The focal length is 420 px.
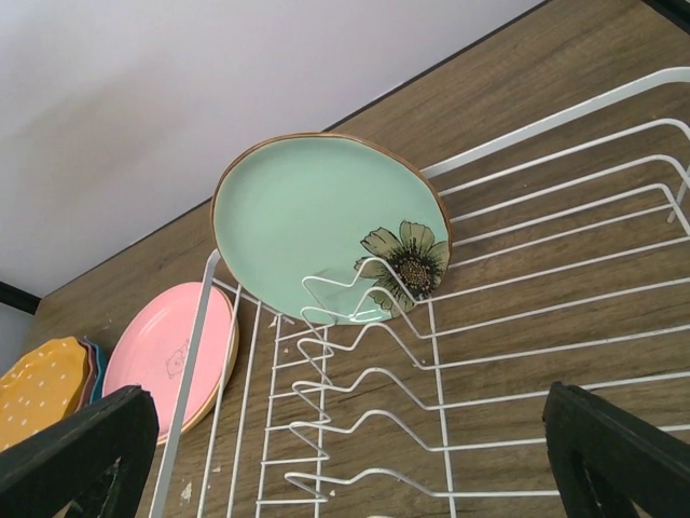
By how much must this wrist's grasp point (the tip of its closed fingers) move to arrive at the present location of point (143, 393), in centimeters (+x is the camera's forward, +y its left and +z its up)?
(-0.4, 4.5, 0.5)

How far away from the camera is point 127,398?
0.279 feet

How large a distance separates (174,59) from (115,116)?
132 millimetres

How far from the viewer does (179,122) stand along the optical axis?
0.635 metres

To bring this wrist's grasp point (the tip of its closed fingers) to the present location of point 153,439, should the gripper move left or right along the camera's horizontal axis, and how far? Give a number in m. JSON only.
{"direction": "left", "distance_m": 0.045}

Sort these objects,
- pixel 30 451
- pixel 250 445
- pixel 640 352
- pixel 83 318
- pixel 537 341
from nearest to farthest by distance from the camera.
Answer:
1. pixel 30 451
2. pixel 640 352
3. pixel 537 341
4. pixel 250 445
5. pixel 83 318

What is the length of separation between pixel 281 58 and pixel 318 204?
342 mm

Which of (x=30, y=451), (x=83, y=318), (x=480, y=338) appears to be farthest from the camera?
(x=83, y=318)

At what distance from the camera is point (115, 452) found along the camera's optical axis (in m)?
0.080

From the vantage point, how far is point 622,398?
28.2cm

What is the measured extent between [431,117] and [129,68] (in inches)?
16.15

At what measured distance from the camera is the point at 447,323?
37.5cm

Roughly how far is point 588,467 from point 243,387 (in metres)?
0.425

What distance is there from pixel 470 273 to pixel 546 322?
8.0 cm

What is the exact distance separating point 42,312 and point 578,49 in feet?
3.309

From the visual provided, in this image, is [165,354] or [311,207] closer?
[311,207]

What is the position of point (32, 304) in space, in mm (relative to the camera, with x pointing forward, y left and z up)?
(907, 676, -100)

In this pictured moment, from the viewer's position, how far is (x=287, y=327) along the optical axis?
1.551 ft

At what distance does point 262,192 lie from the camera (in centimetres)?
33.4

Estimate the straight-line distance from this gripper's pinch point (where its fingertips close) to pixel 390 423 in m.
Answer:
0.284

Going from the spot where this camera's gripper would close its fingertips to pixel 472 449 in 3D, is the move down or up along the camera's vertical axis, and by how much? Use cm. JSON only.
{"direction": "down", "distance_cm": 10.8}

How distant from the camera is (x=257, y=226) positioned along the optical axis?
1.167 feet

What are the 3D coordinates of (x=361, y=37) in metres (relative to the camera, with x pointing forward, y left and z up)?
(0.569, -0.026, 0.301)

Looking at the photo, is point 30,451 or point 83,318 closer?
point 30,451

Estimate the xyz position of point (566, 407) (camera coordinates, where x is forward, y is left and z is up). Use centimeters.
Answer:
(8.4, -4.5, -3.0)

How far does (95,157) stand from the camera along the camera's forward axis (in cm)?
66.3

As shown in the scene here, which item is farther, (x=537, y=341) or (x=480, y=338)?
(x=480, y=338)
